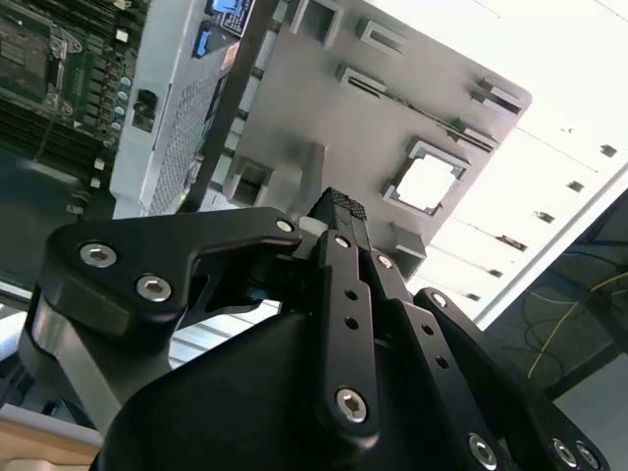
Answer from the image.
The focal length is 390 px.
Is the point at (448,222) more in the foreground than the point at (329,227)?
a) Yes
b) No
b)
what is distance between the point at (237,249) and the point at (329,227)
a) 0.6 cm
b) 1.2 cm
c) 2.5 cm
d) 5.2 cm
d)
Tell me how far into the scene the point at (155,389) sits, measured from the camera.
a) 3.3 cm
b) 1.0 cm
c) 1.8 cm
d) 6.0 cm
d)
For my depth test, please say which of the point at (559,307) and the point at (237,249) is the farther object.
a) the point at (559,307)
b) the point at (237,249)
a)
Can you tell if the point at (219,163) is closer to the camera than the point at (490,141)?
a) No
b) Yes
a)
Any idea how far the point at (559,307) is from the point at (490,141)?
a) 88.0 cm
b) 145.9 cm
b)
